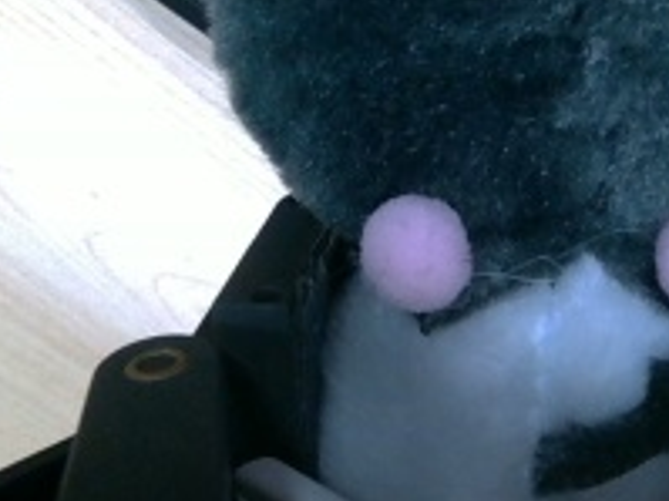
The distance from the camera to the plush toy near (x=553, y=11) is 61 mm.
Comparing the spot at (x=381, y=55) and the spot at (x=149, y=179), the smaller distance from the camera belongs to the spot at (x=381, y=55).
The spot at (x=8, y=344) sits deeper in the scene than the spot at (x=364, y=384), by 226 mm.
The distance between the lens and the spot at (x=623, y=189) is 69 mm.
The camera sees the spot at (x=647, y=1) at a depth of 59 mm.
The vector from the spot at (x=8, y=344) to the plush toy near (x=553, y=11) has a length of 291 mm.
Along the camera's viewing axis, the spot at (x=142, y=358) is 77 mm out.
